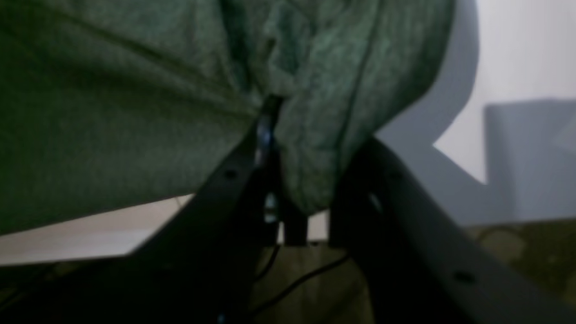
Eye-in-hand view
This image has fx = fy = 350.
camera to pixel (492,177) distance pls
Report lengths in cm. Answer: The depth is 11.2 cm.
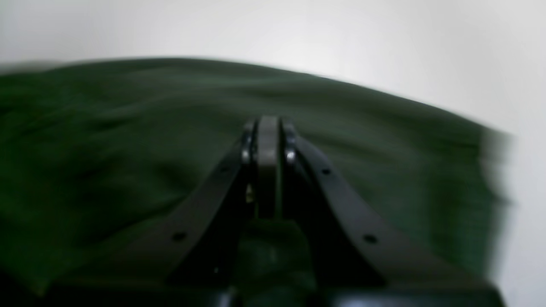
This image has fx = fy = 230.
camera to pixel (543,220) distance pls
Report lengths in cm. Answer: The depth is 15.4 cm.
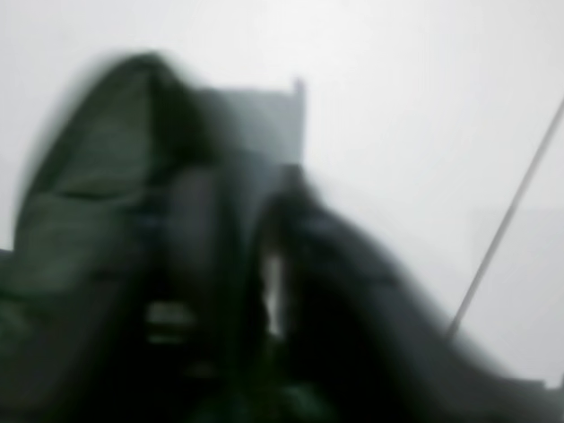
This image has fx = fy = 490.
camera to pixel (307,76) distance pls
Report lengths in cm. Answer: The depth is 11.3 cm.
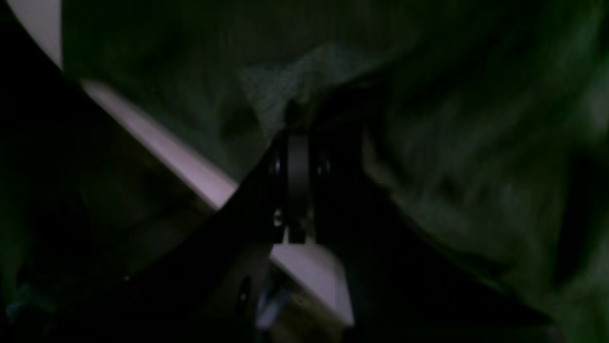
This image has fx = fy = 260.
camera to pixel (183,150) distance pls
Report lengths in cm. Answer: The depth is 17.1 cm.
